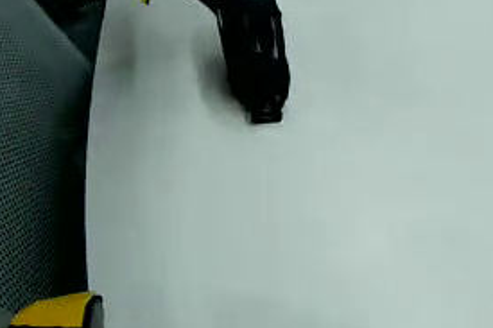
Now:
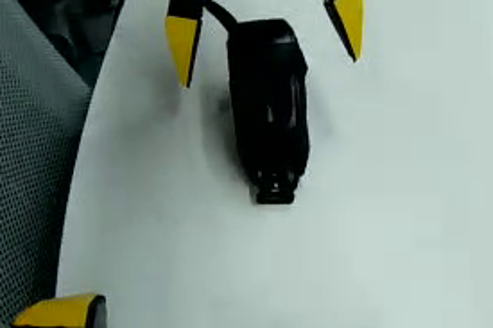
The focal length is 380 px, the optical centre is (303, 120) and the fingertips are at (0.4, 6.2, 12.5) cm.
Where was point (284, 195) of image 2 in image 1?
[274, 114]
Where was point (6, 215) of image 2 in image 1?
[21, 195]
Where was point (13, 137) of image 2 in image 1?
[26, 118]
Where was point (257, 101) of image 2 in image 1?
[246, 39]
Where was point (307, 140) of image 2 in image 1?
[288, 71]
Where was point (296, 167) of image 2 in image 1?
[281, 91]
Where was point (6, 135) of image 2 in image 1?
[20, 117]
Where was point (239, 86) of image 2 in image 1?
[226, 33]
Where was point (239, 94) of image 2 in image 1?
[227, 39]
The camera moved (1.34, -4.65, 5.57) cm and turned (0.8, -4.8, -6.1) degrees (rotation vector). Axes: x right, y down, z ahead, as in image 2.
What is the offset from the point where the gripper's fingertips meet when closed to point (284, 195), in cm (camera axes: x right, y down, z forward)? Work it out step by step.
Match in image 1: (274, 114)
Lens distortion: small
Without the rotation = (274, 114) rotated by (-0.8, 4.8, 6.1) degrees = (306, 118)
Shift in y = 118 − 195 = -77 px
Pixels from centre = 118 − 120 = -2 px
Depth = (focal length × move down − pixels from centre × move ahead) ÷ shift = (380 × (-4.65) − (-2) × 5.57) ÷ (-77) = (-1767 − (-11.14)) ÷ (-77) = -1755.86 ÷ (-77) = 22.8 cm
Right of the camera = (x − centre x) × depth ÷ focal length = (284 − 303) × 22.8 ÷ 380 = -1.1 cm
Down from the camera = (y − centre y) × depth ÷ focal length = (195 − 120) × 22.8 ÷ 380 = 4.5 cm
From the fingertips = (right, down, depth) − fingertips = (-1.1, 4.5, 22.8) − (0.4, 6.2, 12.5) = (-1.5, -1.7, 10.3) cm
Is that point where the fingertips would close? no
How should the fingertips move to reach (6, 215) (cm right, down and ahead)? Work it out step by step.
Match in image 1: (21, 195)
Lens distortion: too large to triangulate
Depth ≈ 19.7 cm
Right of the camera ≈ -20.6 cm
Down from the camera ≈ 6.6 cm
From the fingertips = (right, down, depth) − fingertips = (-20.6, 6.6, 19.7) − (0.4, 6.2, 12.5) = (-21.0, 0.4, 7.2) cm
Is that point where the fingertips would close? no
